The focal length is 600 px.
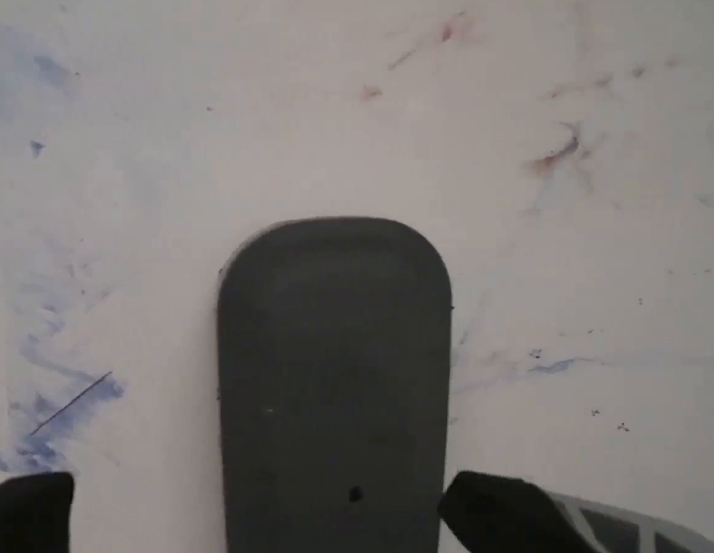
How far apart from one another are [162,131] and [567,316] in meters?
0.13

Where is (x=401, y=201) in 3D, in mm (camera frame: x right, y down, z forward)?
(13, -21, 167)

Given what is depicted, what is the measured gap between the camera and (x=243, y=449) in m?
0.14

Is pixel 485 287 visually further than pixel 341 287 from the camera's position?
Yes

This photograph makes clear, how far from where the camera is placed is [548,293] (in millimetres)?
186

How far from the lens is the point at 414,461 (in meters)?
0.16

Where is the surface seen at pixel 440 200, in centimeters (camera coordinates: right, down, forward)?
(2.4, -2.1, 17.0)

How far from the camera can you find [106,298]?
0.15 meters

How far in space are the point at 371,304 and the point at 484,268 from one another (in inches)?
1.88

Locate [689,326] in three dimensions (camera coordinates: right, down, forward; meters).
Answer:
(0.112, 0.016, 0.205)

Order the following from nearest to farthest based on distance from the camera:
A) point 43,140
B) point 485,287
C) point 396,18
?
point 43,140
point 396,18
point 485,287

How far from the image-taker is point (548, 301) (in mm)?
186

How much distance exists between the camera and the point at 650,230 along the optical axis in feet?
0.64

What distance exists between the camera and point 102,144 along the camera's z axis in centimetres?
14.1

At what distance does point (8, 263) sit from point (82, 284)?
19 mm

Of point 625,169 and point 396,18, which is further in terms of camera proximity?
point 625,169

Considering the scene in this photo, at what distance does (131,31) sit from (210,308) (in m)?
0.07

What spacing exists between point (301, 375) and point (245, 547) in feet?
0.16

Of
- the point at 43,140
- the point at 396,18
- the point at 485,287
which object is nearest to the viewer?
the point at 43,140

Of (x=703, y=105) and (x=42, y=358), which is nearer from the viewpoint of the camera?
(x=42, y=358)

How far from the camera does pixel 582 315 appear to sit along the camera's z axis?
0.19 meters

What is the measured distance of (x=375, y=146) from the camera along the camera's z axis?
162 mm

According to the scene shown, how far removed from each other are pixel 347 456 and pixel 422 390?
25 mm
